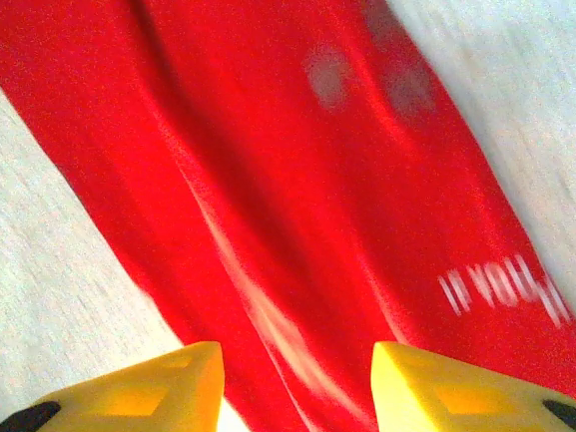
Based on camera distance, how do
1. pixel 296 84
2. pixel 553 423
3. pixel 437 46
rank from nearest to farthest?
pixel 553 423
pixel 437 46
pixel 296 84

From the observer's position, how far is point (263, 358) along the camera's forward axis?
21.0cm

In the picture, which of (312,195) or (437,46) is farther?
(312,195)

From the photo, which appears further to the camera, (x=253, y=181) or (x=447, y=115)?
(x=253, y=181)

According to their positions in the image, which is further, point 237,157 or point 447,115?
point 237,157

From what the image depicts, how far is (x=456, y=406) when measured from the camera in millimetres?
71

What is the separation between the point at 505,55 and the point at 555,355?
0.371ft

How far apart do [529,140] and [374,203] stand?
57 mm

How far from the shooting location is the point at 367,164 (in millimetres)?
152

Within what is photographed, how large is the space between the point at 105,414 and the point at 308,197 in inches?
4.55

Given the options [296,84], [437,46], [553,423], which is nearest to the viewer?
[553,423]

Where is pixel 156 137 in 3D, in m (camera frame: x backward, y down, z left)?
(-0.190, -0.038, 0.064)

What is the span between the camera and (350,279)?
168mm

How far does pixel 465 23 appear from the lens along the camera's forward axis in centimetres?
12.7

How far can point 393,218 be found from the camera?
15.2 cm

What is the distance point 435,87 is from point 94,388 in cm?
13.3

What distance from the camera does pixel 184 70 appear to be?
0.567ft

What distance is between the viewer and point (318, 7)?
14.2 centimetres

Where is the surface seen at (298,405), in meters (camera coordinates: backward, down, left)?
(-0.210, 0.102, -0.006)

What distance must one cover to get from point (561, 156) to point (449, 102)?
0.04 metres

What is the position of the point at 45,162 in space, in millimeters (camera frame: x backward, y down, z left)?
(-240, -33, 150)

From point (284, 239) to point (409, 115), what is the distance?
74 millimetres

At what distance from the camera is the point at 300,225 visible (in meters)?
0.17
